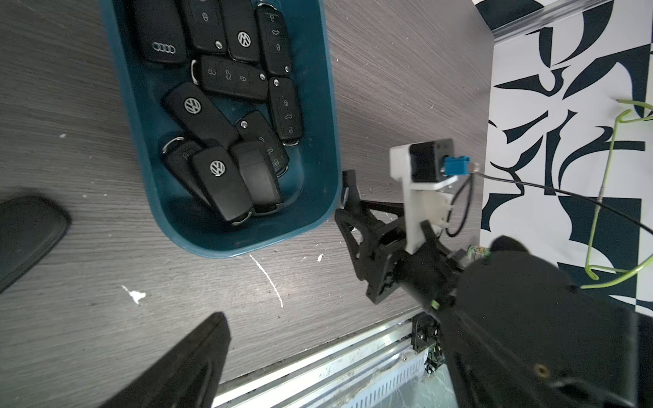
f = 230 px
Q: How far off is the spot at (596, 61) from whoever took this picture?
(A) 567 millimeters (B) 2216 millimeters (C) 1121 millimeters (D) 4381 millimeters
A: (A)
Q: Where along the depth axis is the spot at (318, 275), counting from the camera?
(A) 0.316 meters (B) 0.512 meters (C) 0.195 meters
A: (A)
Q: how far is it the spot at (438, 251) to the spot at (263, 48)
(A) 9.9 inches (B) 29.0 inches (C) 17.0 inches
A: (A)
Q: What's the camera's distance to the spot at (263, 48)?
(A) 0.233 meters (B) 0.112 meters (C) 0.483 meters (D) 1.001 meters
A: (A)
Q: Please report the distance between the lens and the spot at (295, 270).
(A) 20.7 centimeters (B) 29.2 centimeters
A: (B)
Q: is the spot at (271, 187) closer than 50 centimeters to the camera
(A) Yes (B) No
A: (A)
